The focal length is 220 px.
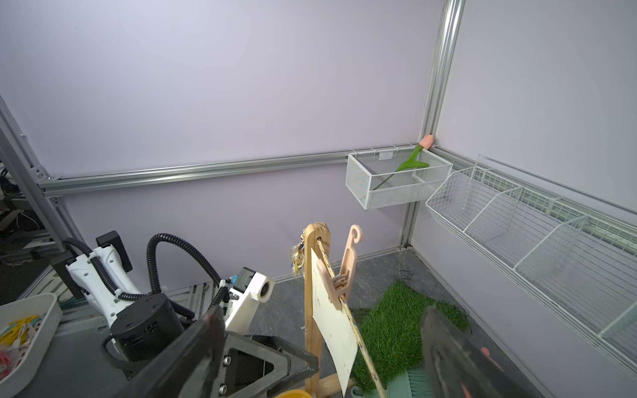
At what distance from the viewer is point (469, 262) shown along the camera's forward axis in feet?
2.168

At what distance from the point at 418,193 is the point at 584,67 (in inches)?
14.57

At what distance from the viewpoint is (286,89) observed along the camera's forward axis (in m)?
0.570

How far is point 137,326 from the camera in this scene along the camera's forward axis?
9.88 inches

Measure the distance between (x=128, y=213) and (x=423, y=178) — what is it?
0.828 metres

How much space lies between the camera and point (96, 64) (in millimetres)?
446

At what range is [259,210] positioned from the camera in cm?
67.6

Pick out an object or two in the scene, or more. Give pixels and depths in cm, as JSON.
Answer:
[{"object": "postcard", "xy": [330, 327], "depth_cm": 26.6}, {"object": "green grass mat", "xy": [396, 327], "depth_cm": 57.7}]

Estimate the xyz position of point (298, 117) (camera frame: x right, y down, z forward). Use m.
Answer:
(-0.059, -0.193, 0.607)

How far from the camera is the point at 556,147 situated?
17.15 inches

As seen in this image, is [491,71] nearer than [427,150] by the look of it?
Yes

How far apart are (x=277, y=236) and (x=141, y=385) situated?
68.7 cm

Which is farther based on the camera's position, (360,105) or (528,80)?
(360,105)

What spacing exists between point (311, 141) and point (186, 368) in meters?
0.606

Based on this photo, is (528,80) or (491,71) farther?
(491,71)

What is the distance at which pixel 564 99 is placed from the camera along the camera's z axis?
0.416 m

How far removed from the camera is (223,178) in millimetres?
606

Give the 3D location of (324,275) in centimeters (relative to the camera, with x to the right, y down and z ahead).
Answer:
(0.5, 8.2, 24.2)
